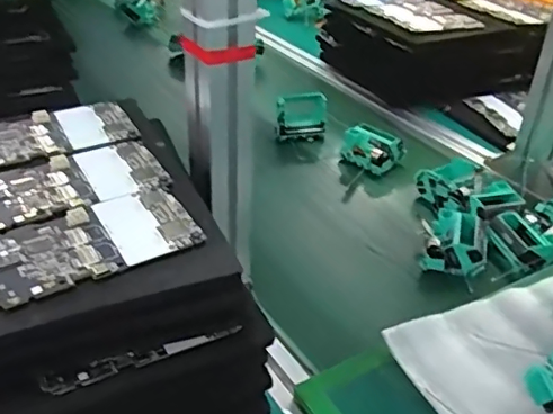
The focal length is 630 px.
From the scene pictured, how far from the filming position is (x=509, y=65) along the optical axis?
1.02 meters

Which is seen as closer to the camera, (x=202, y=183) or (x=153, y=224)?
(x=153, y=224)

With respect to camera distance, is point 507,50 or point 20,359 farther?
point 507,50

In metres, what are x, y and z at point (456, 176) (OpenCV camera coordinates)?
(0.222, -0.038, 0.787)

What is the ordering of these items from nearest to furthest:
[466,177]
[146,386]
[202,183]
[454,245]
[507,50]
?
[146,386], [202,183], [454,245], [466,177], [507,50]

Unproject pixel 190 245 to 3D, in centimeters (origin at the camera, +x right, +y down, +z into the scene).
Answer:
(-5.4, 2.4, 39.3)

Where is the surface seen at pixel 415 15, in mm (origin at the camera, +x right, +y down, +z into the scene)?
(213, -296, 980)

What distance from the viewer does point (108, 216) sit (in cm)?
40.6

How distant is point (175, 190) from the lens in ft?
1.44

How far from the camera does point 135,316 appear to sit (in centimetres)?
36.7

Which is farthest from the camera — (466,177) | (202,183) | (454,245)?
(466,177)

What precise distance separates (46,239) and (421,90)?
0.76 meters

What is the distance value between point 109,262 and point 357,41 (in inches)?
30.17

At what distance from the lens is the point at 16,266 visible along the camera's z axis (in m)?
0.36

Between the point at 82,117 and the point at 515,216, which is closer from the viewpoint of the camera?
the point at 82,117

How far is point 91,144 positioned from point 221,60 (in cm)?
12.5

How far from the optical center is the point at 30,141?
18.45 inches

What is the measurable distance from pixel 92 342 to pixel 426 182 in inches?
19.84

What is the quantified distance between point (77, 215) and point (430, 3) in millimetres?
813

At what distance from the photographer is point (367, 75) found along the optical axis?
1033 mm

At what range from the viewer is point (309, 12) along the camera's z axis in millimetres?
1269

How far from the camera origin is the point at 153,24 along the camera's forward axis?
1.20m

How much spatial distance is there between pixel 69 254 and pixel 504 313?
40.1 cm
